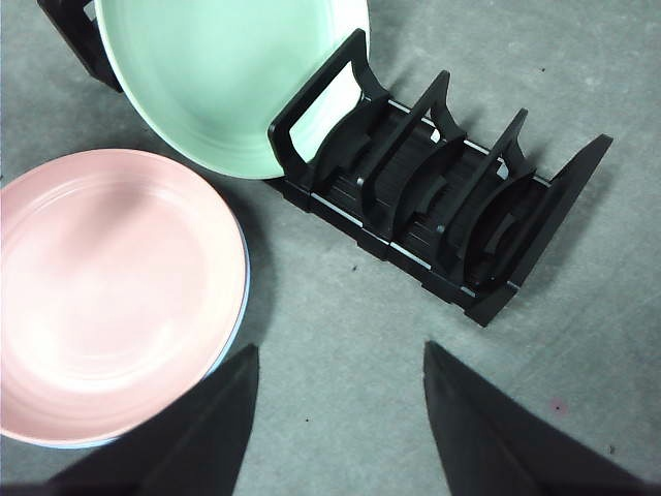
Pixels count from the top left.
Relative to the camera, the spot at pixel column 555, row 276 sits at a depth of 13.0 inches.
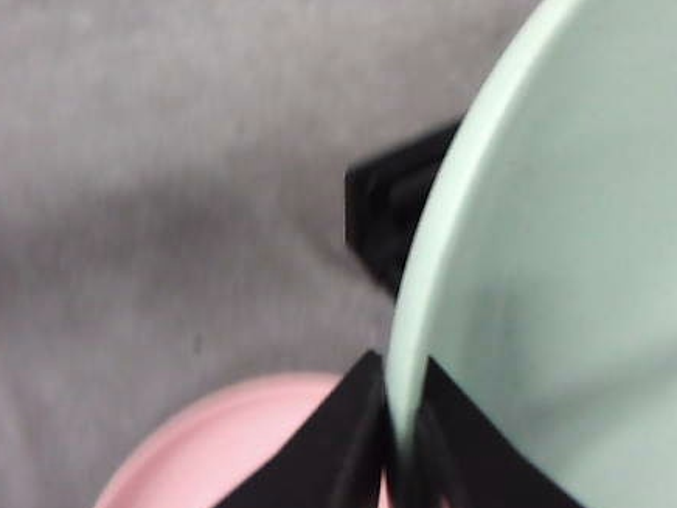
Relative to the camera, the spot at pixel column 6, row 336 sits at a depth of 17.4 inches.
